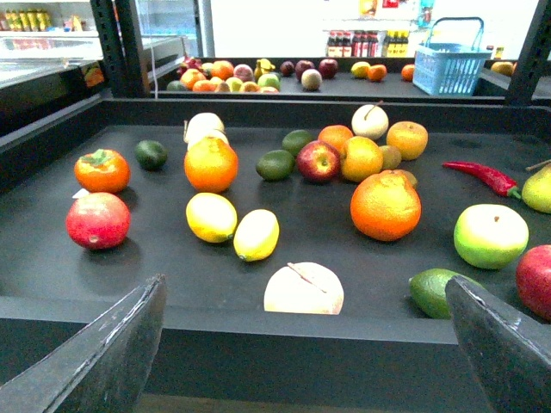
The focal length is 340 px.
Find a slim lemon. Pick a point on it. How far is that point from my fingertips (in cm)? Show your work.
Where the fingertips would meet: pixel (302, 287), depth ≈ 10.0 cm
Slim lemon: pixel (256, 235), depth ≈ 45.4 cm
Ahead = object depth − fingertip depth = 45.4 − 10.0 = 35.4 cm
Right of the fingertips ≈ -3.3 cm
Down from the fingertips ≈ 1.0 cm
Distance = √(ahead² + right² + down²) = √(35.4² + (-3.3)² + 1.0²) = 35.6 cm
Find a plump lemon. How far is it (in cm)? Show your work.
Pixel: (211, 218)
Opposite edges: (186, 218), (238, 218)
Span in pixels = 238 − 186 = 52 px
True span ≈ 7.5 cm
Depth = focal length × true span ÷ span in pixels = 340 × 7.5 ÷ 52 = 49.0 cm
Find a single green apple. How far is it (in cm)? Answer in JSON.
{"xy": [491, 235], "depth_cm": 42.1}
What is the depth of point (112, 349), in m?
0.072
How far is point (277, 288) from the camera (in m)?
0.370
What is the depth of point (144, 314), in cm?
8.4
